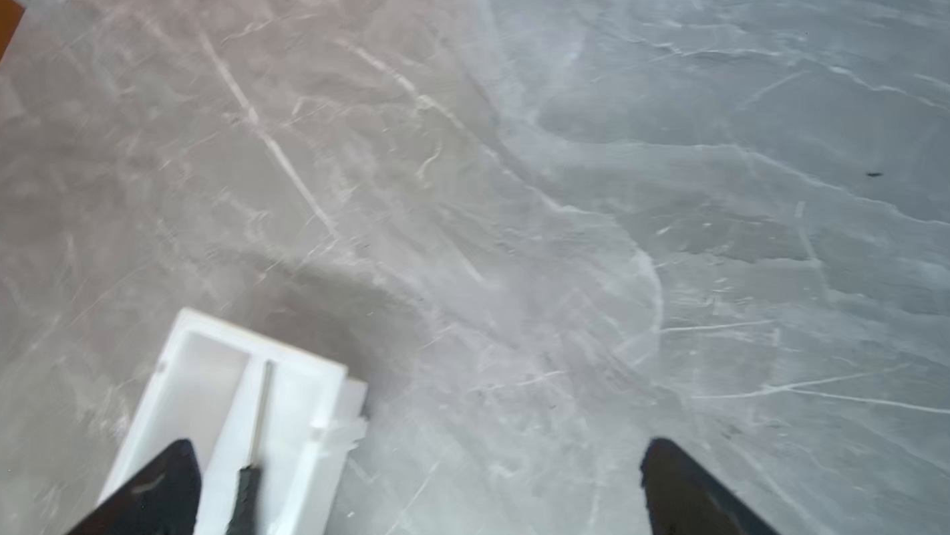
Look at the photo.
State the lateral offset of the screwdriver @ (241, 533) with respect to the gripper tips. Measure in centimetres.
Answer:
Left by 12.3 cm
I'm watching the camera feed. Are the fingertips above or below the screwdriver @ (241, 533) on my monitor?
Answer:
Above
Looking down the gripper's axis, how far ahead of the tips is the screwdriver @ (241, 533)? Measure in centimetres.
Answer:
11.5 cm
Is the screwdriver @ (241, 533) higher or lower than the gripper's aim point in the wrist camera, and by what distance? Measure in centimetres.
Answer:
Down by 22.3 cm
